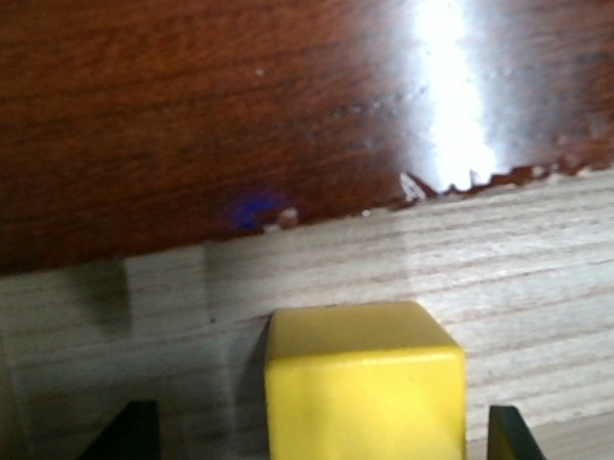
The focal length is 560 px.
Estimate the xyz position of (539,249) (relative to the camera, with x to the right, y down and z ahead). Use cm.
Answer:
(7.8, 0.7, 18.2)

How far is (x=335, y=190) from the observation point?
90 millimetres

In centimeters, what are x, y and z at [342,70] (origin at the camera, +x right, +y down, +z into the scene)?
(0.6, -2.5, 8.8)

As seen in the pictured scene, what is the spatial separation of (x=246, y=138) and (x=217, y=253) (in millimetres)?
93

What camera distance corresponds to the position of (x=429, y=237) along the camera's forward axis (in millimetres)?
180

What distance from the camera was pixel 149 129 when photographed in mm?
89

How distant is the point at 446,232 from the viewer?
18.0 centimetres

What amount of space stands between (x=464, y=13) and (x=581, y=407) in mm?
158

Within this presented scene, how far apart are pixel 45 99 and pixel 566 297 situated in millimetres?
166

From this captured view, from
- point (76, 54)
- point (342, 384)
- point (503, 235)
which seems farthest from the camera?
point (503, 235)

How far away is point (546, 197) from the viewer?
180 millimetres

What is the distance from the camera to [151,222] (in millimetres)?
90

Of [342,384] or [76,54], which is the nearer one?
[76,54]

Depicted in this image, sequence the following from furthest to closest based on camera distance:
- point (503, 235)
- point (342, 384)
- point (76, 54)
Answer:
1. point (503, 235)
2. point (342, 384)
3. point (76, 54)

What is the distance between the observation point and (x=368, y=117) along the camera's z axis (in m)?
0.089

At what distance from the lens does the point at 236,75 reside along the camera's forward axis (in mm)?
88

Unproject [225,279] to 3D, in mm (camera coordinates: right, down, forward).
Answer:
(-25, 15, 179)

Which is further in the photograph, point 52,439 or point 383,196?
point 52,439

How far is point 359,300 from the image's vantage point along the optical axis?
0.593ft

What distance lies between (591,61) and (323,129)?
4.6cm

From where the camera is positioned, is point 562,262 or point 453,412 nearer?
point 453,412

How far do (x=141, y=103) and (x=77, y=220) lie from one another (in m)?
0.021
